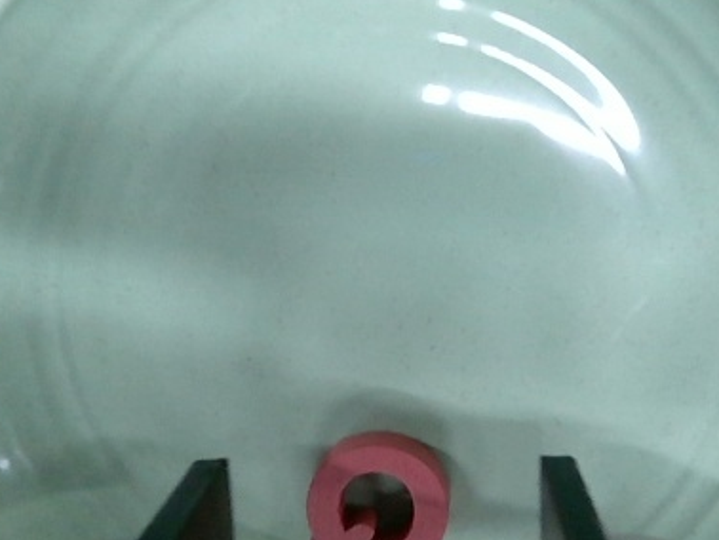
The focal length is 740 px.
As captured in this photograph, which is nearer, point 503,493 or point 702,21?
point 702,21

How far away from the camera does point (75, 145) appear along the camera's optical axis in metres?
0.163

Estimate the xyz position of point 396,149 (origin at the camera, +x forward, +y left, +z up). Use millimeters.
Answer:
(159, -8, 26)

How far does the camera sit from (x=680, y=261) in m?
0.154

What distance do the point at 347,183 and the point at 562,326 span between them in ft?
0.187

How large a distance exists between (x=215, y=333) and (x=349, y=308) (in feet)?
0.102

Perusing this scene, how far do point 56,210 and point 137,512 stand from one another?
0.071 m

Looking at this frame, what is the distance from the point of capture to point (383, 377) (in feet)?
0.555

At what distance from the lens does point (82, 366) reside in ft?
0.576

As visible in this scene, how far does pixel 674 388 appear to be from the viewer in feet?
0.523

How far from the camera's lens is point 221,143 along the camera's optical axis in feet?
0.537

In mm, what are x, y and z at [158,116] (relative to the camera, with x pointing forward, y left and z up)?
(164, 44, 34)

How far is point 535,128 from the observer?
15.4cm

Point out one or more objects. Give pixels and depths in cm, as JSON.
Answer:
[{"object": "mint green plate", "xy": [392, 46], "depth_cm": 15.4}]

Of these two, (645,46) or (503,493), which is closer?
(645,46)

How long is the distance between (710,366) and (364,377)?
77 millimetres

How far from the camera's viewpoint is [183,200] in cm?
16.7
